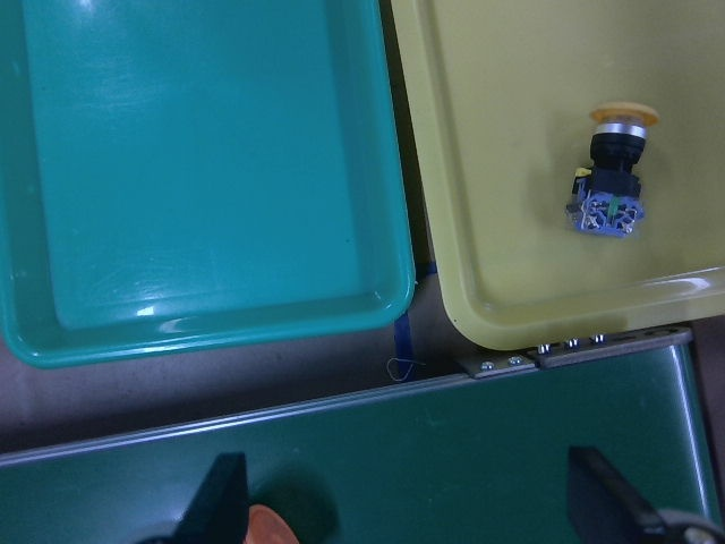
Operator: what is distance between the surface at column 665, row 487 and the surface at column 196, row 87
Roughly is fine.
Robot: 35 cm
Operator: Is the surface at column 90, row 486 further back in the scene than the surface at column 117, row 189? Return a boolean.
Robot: false
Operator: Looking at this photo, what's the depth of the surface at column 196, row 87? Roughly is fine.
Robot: 34 cm
